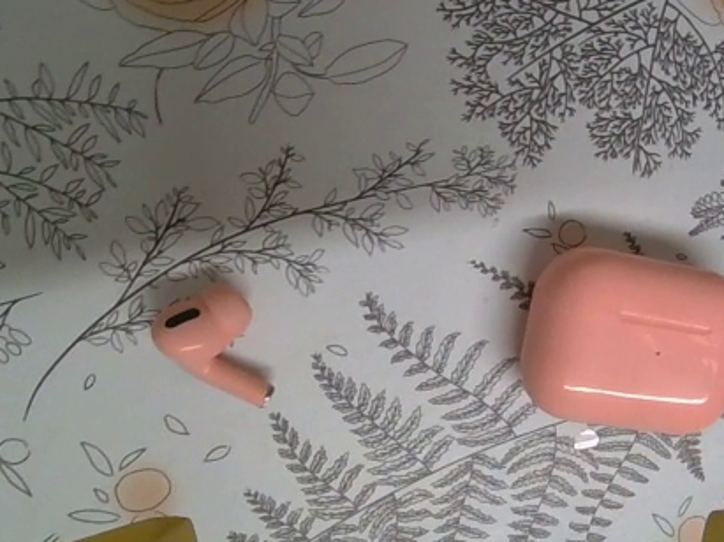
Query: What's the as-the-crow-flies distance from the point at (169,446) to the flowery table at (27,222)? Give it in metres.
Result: 0.061 metres
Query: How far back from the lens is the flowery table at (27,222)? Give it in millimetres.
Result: 162 millimetres
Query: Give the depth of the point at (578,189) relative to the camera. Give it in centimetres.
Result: 17.6 centimetres
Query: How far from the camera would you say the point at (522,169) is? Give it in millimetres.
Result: 173 millimetres
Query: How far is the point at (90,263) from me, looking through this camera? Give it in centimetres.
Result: 16.4 centimetres
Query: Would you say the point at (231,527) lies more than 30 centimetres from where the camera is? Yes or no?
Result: No
